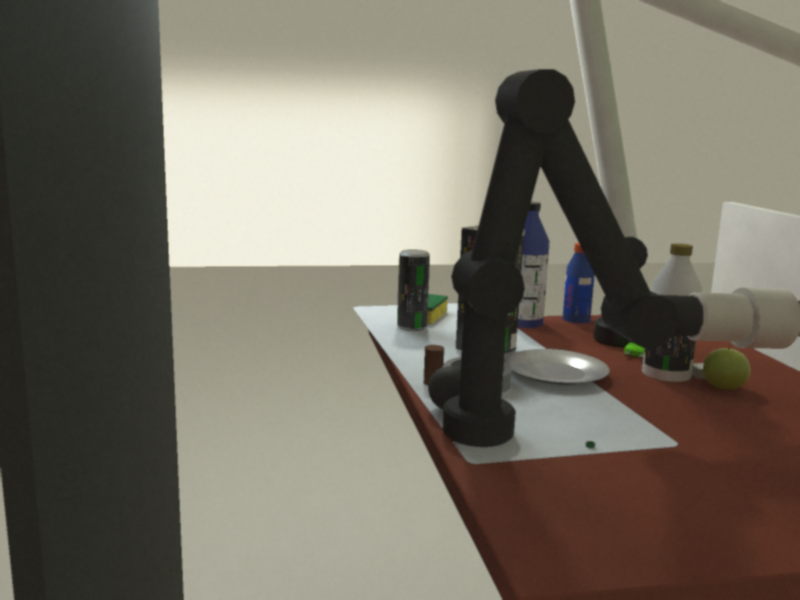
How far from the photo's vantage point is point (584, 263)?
1.38 m

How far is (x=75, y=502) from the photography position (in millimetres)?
610

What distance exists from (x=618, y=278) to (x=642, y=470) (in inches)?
8.43

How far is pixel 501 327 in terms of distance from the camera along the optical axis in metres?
0.86

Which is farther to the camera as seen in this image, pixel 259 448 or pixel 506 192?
pixel 259 448

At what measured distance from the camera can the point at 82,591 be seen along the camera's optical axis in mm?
629

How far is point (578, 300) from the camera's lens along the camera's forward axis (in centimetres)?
139.1

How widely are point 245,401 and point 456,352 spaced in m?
1.98

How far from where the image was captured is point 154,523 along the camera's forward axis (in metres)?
1.07

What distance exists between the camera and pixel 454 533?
84.15 inches

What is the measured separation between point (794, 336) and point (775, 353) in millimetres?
440

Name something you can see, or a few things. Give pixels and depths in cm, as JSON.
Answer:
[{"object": "bottle", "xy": [578, 288], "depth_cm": 138.6}, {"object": "can", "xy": [413, 289], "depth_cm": 129.7}]

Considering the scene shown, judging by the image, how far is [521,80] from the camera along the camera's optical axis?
0.79 metres

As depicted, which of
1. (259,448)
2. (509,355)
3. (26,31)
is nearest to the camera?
(26,31)

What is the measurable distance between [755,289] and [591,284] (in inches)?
18.18

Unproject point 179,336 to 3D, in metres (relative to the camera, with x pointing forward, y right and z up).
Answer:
(3.845, -1.099, -0.182)

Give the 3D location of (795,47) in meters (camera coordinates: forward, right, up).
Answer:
(1.166, 0.598, 0.382)

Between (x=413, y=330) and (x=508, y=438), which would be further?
(x=413, y=330)
